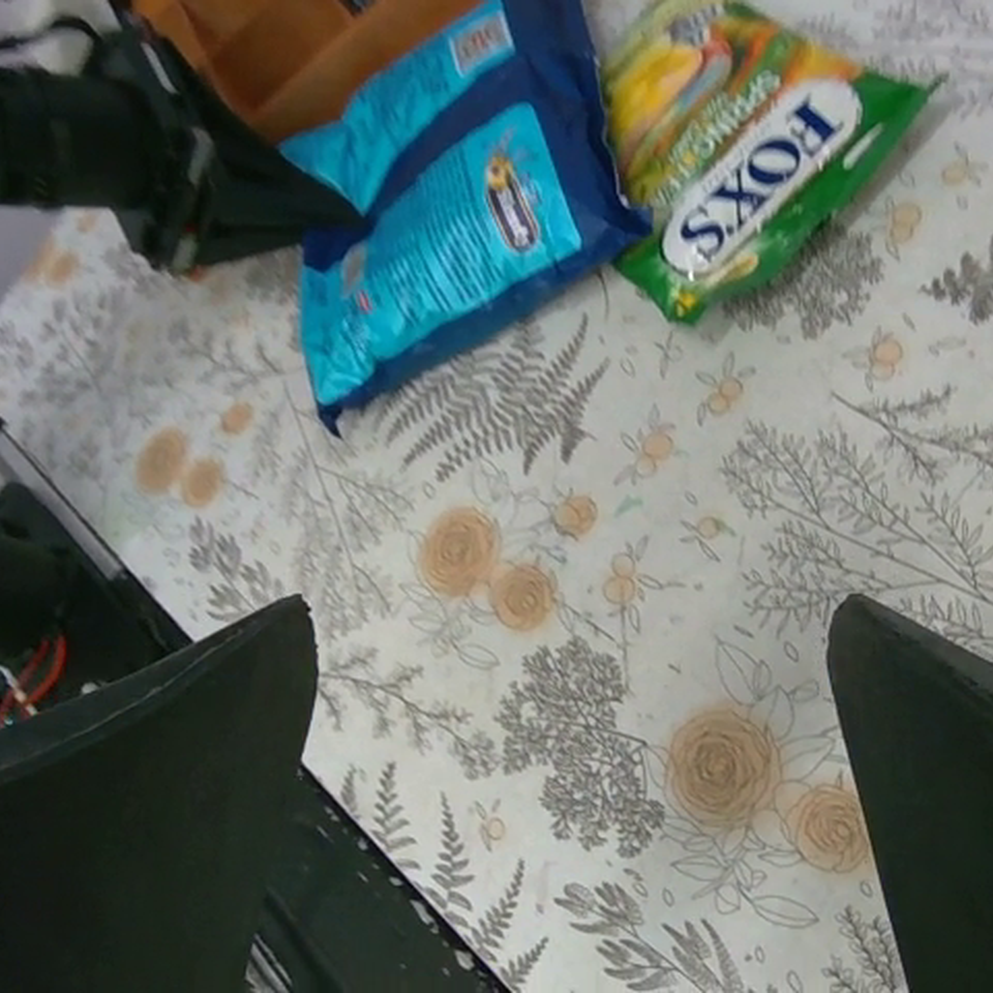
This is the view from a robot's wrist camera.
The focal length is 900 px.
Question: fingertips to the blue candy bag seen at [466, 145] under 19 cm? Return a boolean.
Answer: False

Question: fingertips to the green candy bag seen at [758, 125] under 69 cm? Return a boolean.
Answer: True

